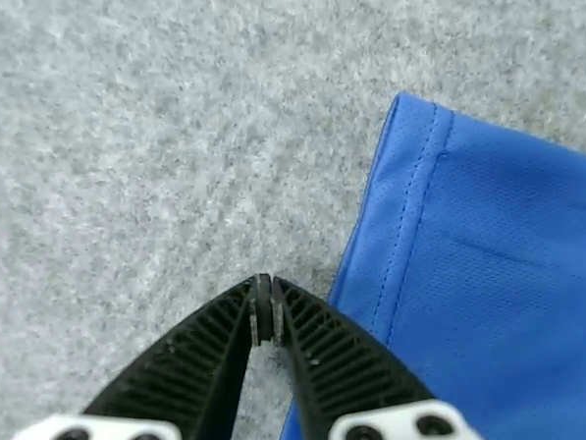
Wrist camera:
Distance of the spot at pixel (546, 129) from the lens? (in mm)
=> ~150 mm
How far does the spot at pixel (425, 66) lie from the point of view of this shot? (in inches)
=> ~5.8 in
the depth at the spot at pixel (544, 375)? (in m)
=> ~0.137 m
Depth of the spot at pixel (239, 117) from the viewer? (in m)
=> ~0.141 m
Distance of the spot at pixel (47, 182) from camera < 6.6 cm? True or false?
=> false
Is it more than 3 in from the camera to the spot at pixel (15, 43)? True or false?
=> true
